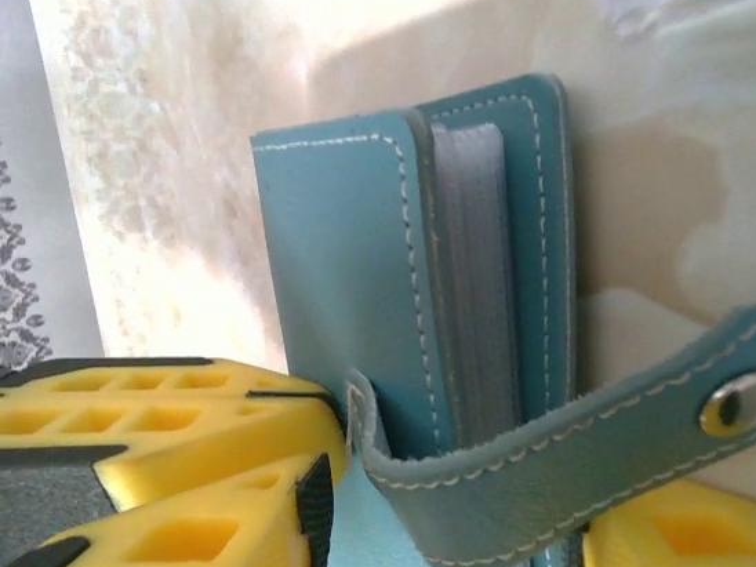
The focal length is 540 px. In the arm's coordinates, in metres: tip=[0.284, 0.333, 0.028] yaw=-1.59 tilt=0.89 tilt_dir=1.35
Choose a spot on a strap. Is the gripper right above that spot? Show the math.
Strap: at (620, 435)
Spot straight below the gripper: (518, 440)
Gap right in the picture ≈ 0.033 m
Gap up in the picture ≈ 0.027 m
Picture right, in the arm's axes = (cos(yaw), sin(yaw)) = (cos(-1.59), sin(-1.59)) = (-0.019, -1.000)
Picture up, in the arm's axes = (-sin(yaw), cos(yaw)) = (1.000, -0.019)
Move = gap right × picture right + gap up × picture up = 0.033 × (-0.019, -1.000) + 0.027 × (1.000, -0.019) = (0.026, -0.034) m
Target = tip + move = (0.284, 0.333) + (0.026, -0.034) = (0.310, 0.299) m
Distance to move = √(0.026² + (-0.034)²) = 0.043 m
Lined up (within 0.02 m)? 0.043 ≥ 0.02, so no
